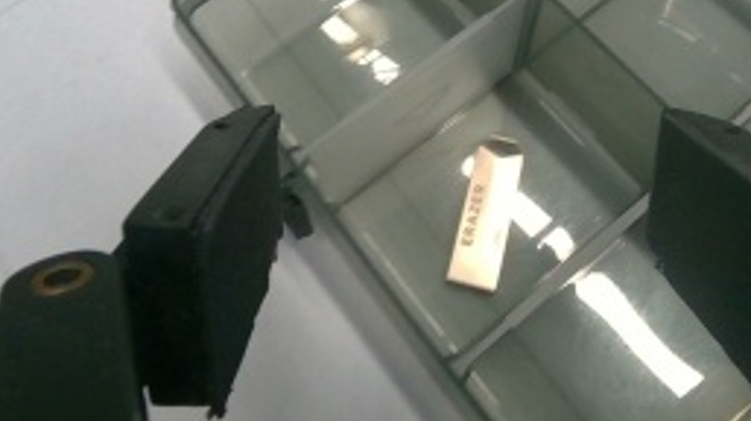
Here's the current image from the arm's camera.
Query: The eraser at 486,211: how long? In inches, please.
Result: 1.5
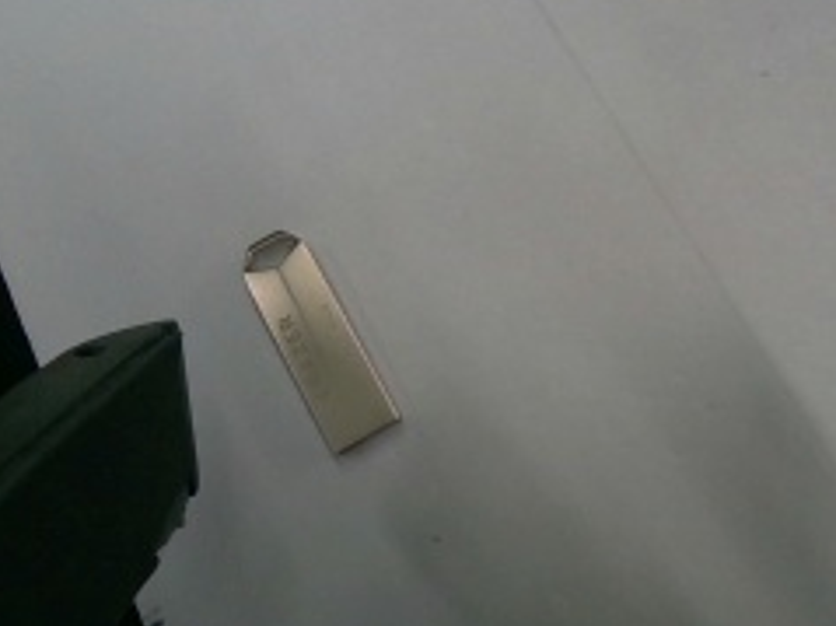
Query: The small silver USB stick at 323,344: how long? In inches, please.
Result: 1.5
